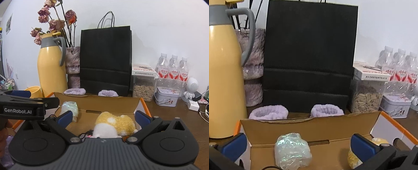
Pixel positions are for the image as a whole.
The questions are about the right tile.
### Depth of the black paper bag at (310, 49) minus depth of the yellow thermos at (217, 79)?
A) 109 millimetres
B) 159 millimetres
B)

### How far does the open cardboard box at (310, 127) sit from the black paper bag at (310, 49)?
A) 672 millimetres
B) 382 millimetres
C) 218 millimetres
C)

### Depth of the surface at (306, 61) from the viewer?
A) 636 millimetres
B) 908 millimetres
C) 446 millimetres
C)

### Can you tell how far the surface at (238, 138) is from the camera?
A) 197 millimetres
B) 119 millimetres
B)

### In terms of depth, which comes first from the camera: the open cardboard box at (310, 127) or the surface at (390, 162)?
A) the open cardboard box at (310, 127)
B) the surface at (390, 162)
B)

